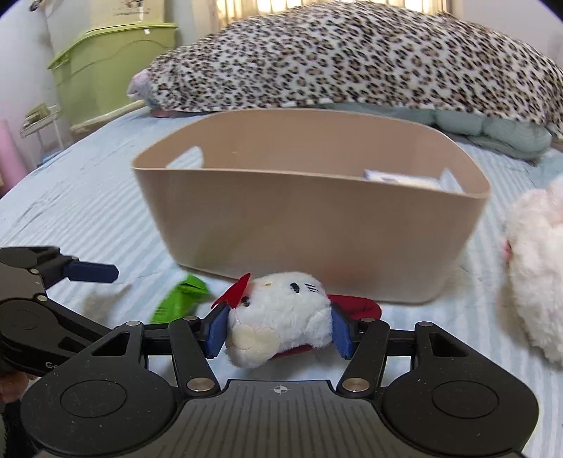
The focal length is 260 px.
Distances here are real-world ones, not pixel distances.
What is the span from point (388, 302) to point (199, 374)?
0.614ft

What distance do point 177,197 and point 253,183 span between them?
0.211ft

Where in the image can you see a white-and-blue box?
[401,178]

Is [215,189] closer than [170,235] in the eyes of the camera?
Yes

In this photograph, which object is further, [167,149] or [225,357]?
[167,149]

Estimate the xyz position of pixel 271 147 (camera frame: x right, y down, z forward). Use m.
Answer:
(-0.012, -0.134, 0.338)

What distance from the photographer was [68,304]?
8.66 inches

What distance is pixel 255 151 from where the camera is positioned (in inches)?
13.64

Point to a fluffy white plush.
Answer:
(538, 282)

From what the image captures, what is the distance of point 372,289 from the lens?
0.198 metres

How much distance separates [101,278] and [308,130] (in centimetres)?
29.2

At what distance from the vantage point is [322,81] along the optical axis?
0.565m

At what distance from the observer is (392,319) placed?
0.644 feet

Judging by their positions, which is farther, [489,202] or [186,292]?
[489,202]

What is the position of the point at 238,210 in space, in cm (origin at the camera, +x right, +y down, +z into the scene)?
(-2.8, -2.5, 17.3)

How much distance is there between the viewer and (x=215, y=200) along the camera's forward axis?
0.172m

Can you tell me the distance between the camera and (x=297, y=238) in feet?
0.585

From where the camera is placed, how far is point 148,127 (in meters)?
0.731

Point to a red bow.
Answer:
[235, 292]

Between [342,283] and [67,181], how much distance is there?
26.63 inches

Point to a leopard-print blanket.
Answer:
[352,60]
